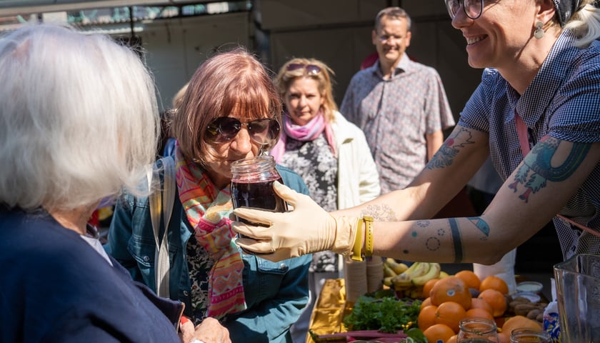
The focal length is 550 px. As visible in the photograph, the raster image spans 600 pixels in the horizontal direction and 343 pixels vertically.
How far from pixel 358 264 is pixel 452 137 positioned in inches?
39.6

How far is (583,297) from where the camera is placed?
1275mm

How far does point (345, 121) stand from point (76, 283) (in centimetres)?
348

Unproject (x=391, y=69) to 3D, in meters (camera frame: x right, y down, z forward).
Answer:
(0.86, -0.95, 5.17)

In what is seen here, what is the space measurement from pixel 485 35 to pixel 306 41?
561cm

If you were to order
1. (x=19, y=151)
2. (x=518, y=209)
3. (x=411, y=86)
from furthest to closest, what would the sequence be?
(x=411, y=86)
(x=518, y=209)
(x=19, y=151)

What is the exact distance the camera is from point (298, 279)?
2.16 metres

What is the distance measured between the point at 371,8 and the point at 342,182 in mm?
3646

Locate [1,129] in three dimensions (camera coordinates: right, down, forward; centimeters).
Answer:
(-61, -9, 113)

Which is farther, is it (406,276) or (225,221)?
(406,276)

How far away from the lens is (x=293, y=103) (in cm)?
436

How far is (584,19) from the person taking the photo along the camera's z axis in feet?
6.15

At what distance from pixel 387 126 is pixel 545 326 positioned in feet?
10.4

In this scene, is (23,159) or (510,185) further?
(510,185)

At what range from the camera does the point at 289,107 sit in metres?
4.38

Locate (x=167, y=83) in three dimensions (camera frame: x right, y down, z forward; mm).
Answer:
(-1719, -1135, 7172)

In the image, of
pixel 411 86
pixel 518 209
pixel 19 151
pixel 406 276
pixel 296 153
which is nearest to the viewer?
pixel 19 151

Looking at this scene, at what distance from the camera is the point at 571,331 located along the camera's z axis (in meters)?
1.33

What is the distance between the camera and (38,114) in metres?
1.13

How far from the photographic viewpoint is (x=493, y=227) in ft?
5.66

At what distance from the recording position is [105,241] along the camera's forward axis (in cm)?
499

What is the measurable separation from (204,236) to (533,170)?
1142mm
